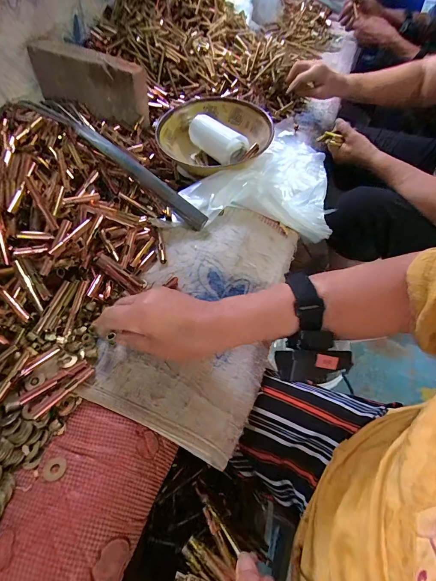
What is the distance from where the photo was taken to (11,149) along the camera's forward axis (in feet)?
1.271

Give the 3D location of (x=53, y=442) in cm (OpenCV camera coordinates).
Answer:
(-15.6, 14.4, 29.7)

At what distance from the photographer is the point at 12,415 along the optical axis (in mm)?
307

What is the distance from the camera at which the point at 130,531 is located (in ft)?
0.905

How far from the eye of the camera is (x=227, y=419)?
13.39 inches

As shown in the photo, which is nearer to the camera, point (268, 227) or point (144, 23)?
point (268, 227)

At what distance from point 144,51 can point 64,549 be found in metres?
0.914

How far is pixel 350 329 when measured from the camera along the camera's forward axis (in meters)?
0.308

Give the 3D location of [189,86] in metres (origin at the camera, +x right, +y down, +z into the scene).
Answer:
(-0.066, -0.484, 0.741)

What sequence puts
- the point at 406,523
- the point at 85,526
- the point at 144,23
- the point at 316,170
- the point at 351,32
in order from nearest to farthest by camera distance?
the point at 406,523 → the point at 85,526 → the point at 316,170 → the point at 144,23 → the point at 351,32

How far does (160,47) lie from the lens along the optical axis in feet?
2.446

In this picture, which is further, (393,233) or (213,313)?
(393,233)

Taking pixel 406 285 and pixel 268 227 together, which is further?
pixel 268 227

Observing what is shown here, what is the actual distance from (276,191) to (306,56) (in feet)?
2.664

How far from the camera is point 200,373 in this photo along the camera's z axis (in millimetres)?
353

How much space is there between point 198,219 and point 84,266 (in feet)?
0.561

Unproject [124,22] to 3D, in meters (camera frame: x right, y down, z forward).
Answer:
(-0.221, -0.634, 0.742)

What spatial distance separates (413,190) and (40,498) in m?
0.726

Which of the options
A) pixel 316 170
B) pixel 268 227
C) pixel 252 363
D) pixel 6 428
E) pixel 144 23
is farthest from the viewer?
pixel 144 23

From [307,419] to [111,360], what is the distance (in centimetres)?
24.0

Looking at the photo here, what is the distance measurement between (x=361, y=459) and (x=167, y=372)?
0.221 meters

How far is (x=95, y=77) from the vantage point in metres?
0.588

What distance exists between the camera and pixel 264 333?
0.306 meters
